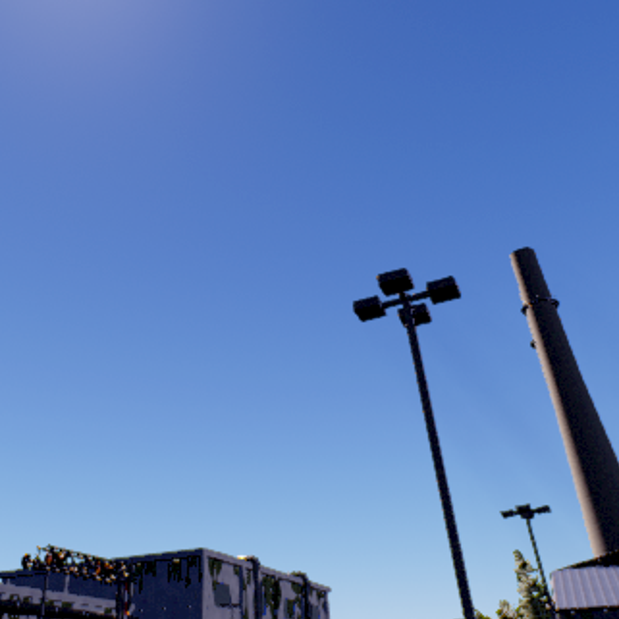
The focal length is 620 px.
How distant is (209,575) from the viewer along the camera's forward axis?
73705 mm

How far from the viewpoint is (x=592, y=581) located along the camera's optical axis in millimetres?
39159

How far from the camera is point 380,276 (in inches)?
563

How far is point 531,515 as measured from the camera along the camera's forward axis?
35891 mm

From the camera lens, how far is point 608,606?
35.2 metres

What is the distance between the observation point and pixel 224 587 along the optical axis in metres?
76.7

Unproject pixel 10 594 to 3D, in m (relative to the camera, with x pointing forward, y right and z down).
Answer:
(57.38, -28.76, 26.74)

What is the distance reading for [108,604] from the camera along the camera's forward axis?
69190 millimetres

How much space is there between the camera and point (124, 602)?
35.8 meters

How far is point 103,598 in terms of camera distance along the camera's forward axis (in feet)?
247
